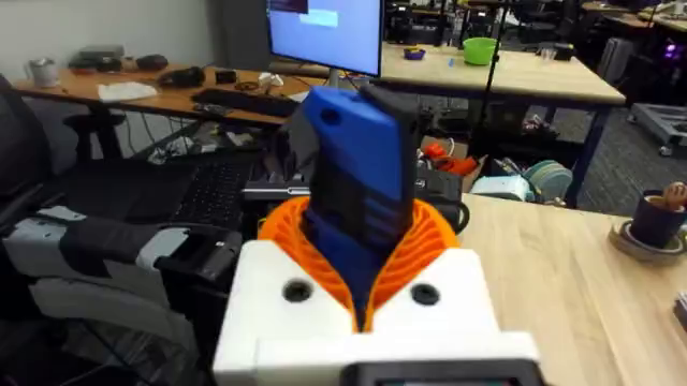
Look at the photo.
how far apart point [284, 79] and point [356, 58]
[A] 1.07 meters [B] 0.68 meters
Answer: [B] 0.68 meters
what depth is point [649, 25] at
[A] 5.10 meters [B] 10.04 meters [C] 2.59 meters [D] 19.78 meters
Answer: [A] 5.10 meters
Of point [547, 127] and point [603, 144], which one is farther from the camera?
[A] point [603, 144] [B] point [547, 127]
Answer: [A] point [603, 144]
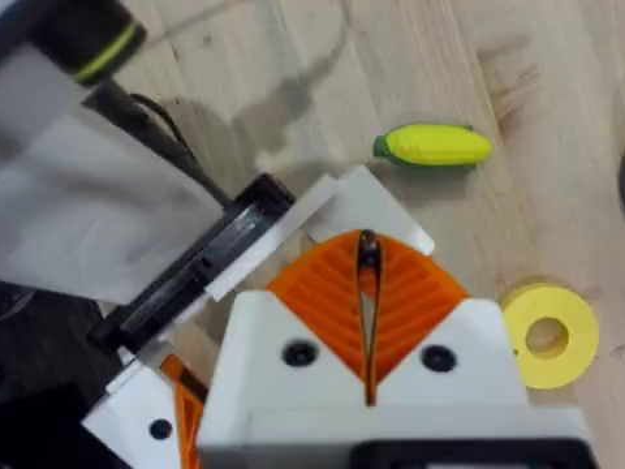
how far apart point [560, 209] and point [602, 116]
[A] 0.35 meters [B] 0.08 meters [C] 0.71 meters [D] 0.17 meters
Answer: [B] 0.08 meters
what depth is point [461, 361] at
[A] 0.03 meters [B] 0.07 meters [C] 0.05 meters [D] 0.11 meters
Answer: [D] 0.11 meters
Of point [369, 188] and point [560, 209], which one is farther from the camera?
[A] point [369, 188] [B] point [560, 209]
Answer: [B] point [560, 209]
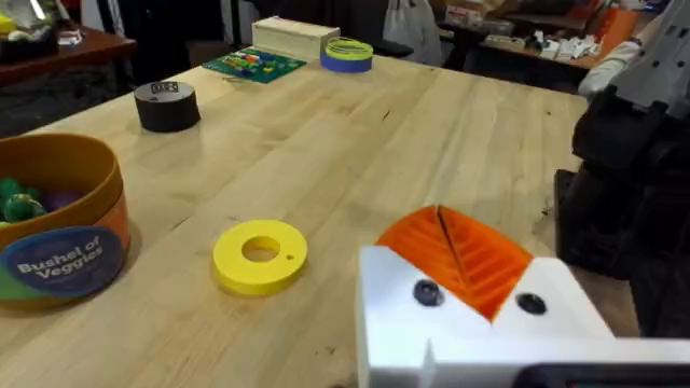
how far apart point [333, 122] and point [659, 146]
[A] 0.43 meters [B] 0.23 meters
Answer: [A] 0.43 meters
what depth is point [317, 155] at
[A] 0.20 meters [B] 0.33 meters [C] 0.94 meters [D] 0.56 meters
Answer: [D] 0.56 meters
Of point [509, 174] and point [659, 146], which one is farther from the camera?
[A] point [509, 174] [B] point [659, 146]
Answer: [A] point [509, 174]
